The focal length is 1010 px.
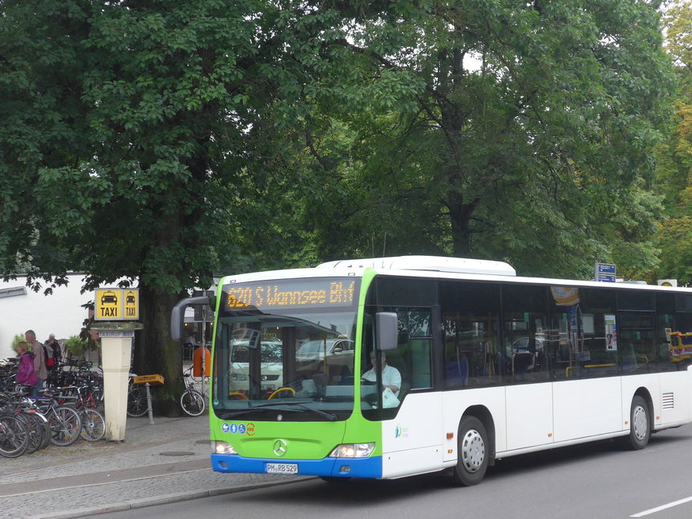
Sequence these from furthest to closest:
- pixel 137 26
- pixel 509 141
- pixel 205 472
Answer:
pixel 509 141 → pixel 137 26 → pixel 205 472

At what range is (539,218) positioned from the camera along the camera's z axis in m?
22.4

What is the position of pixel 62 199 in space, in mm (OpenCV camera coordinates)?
(-4881, -1030, 17598)

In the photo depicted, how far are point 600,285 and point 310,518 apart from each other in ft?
23.8

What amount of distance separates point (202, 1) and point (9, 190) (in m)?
4.72

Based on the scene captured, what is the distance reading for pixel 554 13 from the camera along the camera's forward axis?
61.0 ft

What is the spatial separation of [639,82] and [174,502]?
13.4m

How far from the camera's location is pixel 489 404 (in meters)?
13.2

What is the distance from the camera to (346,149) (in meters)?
26.0

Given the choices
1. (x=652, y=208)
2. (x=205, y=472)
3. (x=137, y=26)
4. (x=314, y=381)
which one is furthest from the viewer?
(x=652, y=208)

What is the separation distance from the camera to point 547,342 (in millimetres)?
14642

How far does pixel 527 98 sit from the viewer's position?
70.8ft

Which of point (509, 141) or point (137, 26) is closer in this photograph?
point (137, 26)

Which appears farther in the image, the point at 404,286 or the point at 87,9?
the point at 87,9

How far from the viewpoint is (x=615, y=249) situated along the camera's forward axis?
2891cm

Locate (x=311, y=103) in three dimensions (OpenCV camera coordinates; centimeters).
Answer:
(-67, -300, 1940)

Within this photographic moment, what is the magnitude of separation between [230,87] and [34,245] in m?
4.89

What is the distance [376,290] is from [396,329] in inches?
22.4

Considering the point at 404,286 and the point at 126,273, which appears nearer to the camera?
the point at 404,286

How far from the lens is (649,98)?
70.5 ft

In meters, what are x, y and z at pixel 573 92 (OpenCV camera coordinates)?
(4.39, -3.22, 19.23)

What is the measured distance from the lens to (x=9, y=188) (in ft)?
57.9

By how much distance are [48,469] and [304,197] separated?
9541 mm
